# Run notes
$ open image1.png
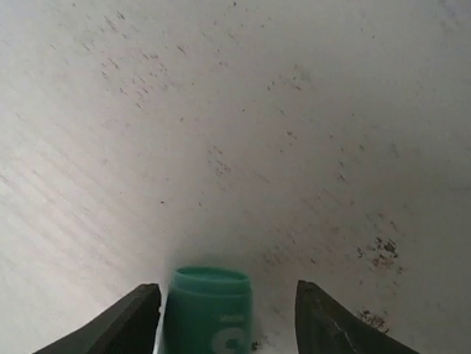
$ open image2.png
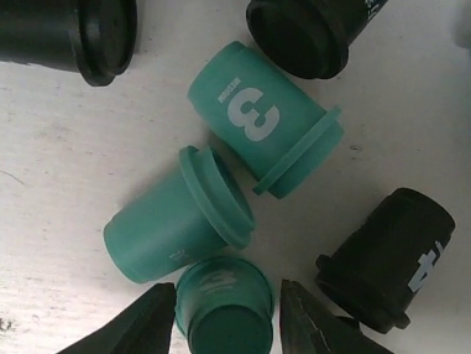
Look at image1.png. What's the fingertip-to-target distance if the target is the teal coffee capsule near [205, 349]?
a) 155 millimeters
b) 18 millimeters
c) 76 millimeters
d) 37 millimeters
b)

